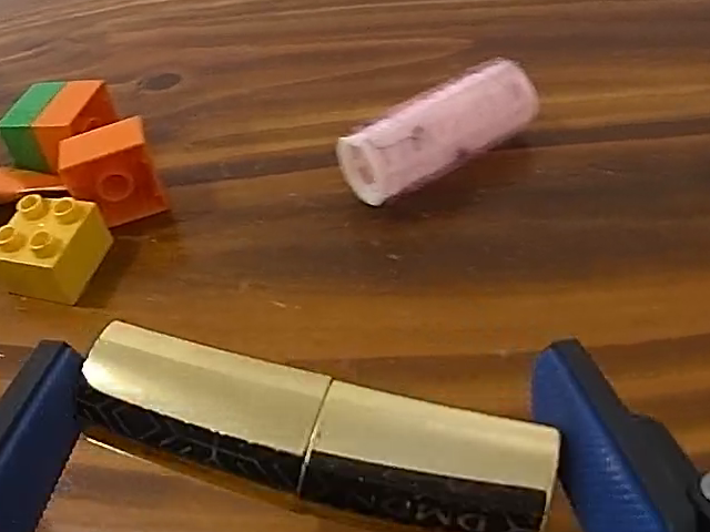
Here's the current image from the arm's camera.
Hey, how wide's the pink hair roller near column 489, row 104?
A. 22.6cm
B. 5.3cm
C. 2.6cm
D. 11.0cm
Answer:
C
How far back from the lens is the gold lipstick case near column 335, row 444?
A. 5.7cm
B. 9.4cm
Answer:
B
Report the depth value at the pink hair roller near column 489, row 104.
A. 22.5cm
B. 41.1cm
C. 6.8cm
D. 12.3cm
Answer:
A
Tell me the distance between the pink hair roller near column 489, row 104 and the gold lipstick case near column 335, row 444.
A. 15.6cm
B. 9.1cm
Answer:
A
